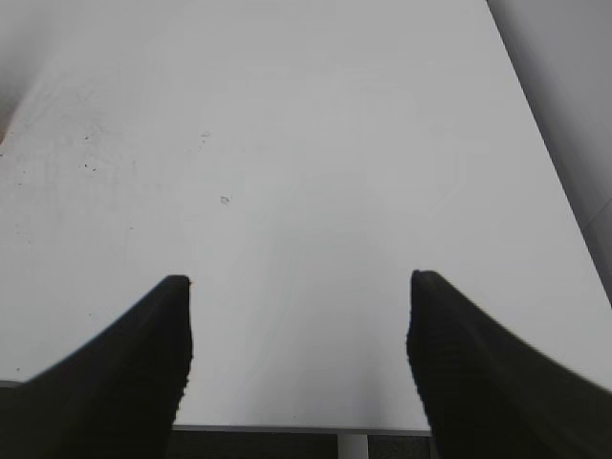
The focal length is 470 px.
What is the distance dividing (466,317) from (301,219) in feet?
1.026

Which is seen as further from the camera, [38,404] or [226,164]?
[226,164]

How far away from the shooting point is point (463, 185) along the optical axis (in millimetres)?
439

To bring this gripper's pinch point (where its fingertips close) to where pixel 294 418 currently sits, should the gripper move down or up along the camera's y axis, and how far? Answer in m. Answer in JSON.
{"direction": "down", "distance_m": 0.110}

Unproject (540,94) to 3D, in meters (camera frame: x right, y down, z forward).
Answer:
(0.275, -0.140, 0.560)

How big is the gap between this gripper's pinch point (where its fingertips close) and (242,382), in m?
0.223

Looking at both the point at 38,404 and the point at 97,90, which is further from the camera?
the point at 97,90

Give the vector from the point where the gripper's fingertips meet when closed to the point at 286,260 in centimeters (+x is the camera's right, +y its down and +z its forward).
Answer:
(-1.6, 1.4, 25.7)

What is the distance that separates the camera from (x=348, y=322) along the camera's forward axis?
0.351m

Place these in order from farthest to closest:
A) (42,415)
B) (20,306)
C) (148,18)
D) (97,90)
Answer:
(148,18) → (97,90) → (20,306) → (42,415)

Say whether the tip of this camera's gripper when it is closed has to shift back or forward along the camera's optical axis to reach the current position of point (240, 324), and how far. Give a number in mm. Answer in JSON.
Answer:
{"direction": "forward", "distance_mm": 223}

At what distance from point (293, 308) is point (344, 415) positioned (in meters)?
0.083

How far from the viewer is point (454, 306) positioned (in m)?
0.098

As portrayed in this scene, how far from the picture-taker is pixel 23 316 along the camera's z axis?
1.104 ft

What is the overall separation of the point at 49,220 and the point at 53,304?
0.258 ft

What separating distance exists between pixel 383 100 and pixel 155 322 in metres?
0.449

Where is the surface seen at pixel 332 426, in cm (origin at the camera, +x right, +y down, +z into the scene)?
(1.6, 14.0, 30.8)

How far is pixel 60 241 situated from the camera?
0.375 metres

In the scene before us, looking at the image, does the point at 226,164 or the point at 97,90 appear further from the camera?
the point at 97,90

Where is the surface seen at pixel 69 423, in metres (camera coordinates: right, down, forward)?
(-0.031, 0.028, 0.062)

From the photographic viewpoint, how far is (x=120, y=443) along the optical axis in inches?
2.98

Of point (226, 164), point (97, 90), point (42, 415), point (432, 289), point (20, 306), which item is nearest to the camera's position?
point (42, 415)

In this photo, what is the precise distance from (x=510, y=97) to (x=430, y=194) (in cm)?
18.0

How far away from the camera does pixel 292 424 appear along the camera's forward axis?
30.7 cm

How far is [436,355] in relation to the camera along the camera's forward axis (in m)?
0.101

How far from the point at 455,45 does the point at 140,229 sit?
426mm

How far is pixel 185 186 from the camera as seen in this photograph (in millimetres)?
416
